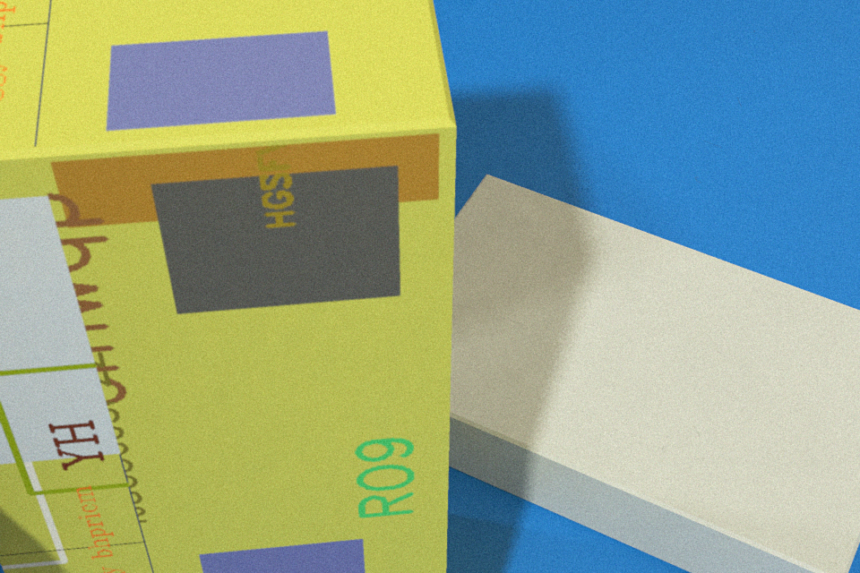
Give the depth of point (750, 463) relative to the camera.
Roughly 13.5 inches.

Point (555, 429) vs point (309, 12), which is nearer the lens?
I'd say point (309, 12).

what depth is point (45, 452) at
About 8.2 inches.

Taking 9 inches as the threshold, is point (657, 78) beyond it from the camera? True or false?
True.

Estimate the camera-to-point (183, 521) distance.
8.9 inches.

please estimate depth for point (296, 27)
About 7.1 inches from the camera.

